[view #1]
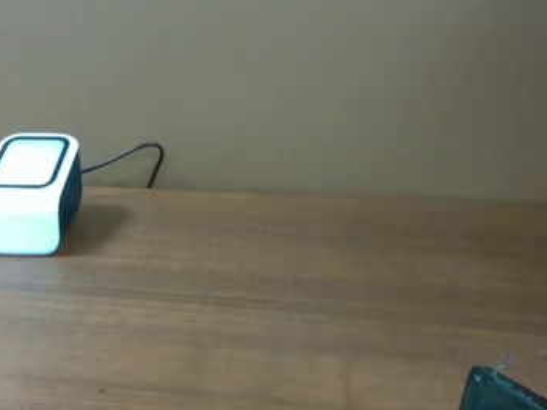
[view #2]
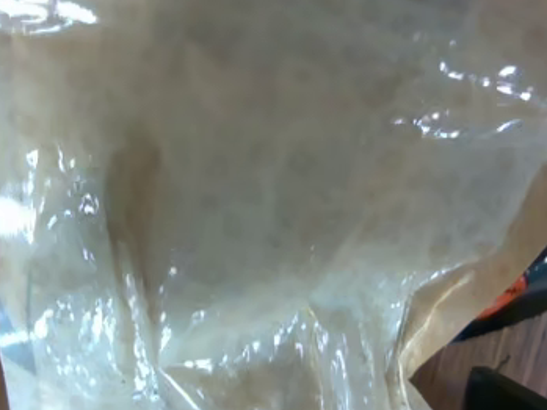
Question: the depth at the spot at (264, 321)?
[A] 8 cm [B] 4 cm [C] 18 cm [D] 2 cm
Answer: C

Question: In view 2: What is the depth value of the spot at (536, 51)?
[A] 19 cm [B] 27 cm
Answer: A

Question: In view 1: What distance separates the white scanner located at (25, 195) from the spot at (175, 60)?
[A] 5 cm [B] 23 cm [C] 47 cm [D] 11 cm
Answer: B

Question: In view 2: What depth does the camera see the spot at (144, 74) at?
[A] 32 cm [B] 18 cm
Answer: B

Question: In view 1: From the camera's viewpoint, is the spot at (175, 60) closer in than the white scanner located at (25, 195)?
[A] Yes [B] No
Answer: B

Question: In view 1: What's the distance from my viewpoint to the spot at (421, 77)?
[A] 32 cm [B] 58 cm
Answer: B

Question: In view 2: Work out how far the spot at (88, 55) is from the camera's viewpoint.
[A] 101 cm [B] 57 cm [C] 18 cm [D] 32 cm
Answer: C

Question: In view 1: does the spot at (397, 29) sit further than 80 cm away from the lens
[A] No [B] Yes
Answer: A

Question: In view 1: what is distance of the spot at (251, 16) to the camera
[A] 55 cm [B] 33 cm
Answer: A

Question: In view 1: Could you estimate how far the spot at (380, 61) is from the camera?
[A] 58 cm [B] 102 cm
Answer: A

